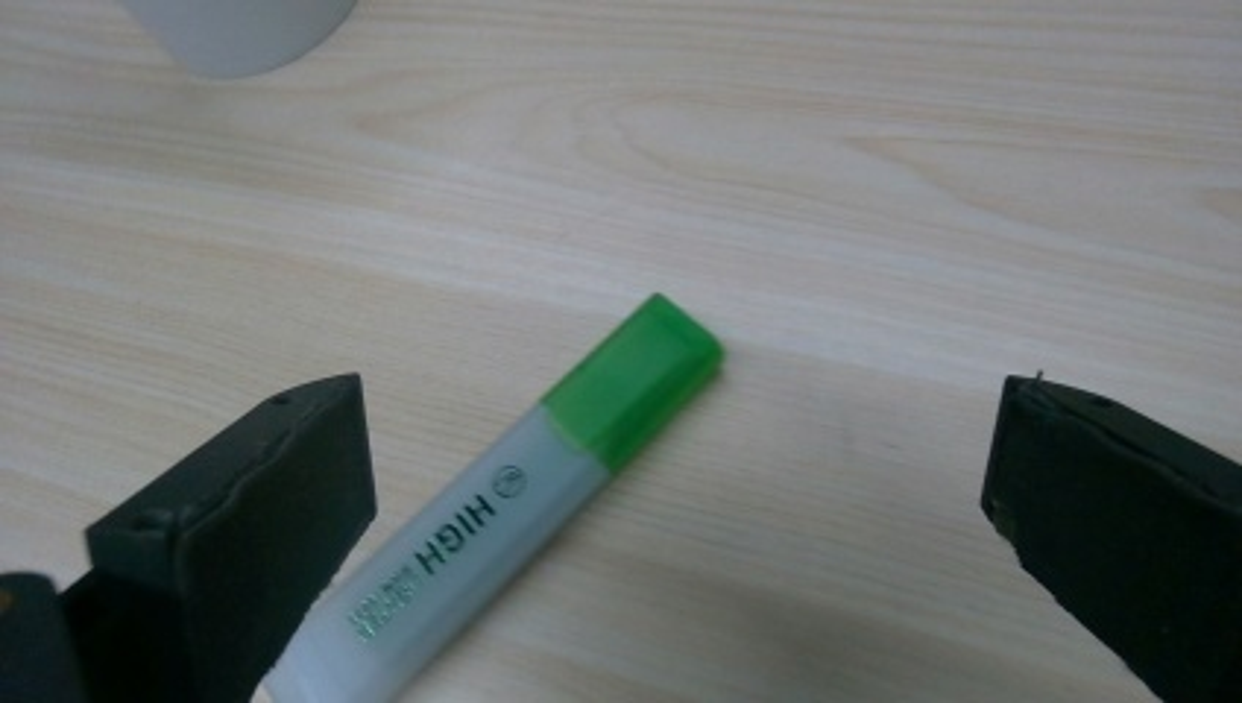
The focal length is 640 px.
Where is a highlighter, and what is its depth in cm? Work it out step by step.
Location: (376, 628)
Endpoints: (455, 480), (529, 554)
Apparent size = √((529 − 455)² + (554 − 480)²) = 105 px
Actual size ≈ 2.3 cm
Distance from the camera = focal length × actual size ÷ apparent size = 640 × 2.3 ÷ 105 = 14.0 cm
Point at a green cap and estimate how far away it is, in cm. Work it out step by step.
Location: (648, 367)
Endpoints: (572, 443), (692, 323)
Apparent size = √((692 − 572)² + (443 − 323)²) = 170 px
Actual size ≈ 4.0 cm
Distance from the camera = focal length × actual size ÷ apparent size = 640 × 4.0 ÷ 170 = 15.1 cm
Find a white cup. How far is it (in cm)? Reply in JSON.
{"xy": [229, 36], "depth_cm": 22.0}
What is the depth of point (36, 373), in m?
0.190
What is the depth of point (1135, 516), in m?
0.065
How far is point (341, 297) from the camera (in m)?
0.186
